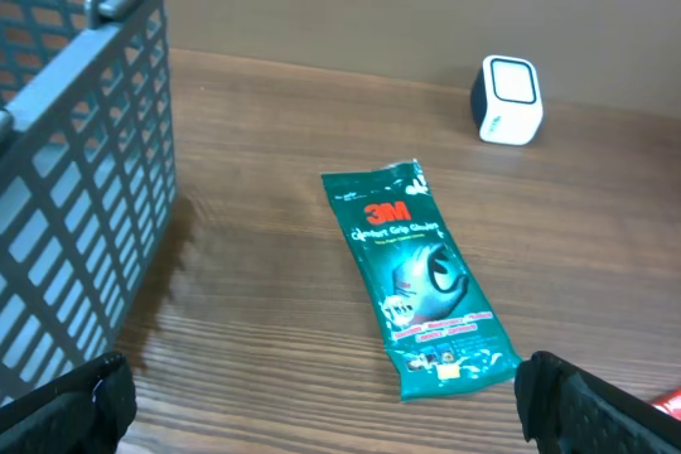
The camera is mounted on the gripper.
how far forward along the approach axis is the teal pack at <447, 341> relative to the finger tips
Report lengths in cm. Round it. About 24 cm
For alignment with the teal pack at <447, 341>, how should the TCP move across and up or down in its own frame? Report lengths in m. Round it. Right by 0.11 m, down by 0.20 m
